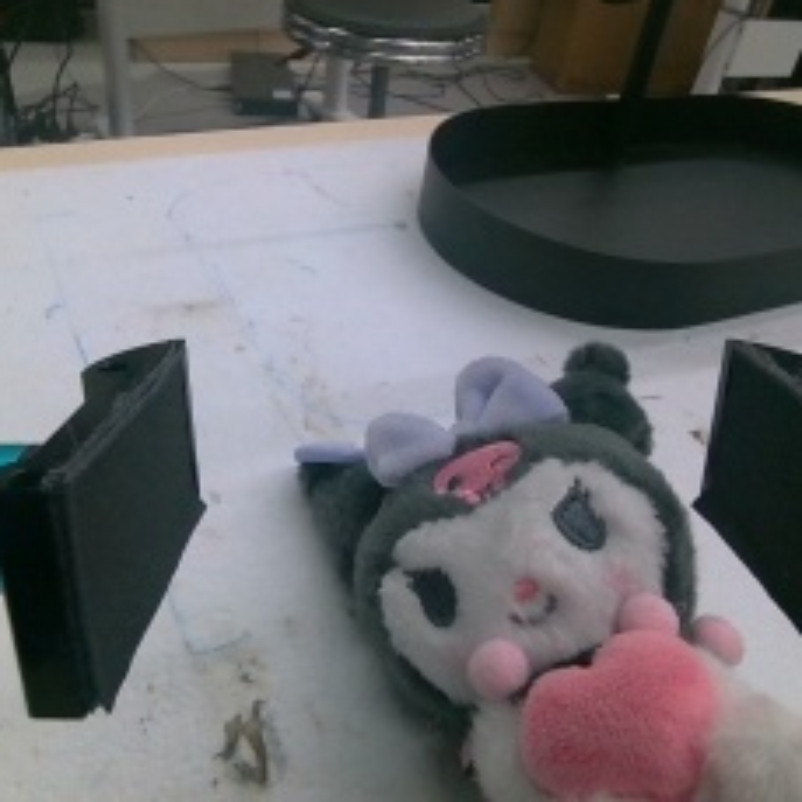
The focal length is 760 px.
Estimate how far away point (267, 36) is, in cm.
220.6
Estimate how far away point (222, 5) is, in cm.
175.1
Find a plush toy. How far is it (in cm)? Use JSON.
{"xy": [506, 530], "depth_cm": 13.8}
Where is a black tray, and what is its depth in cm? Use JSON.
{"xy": [649, 215], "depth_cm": 37.2}
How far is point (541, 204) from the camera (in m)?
0.366
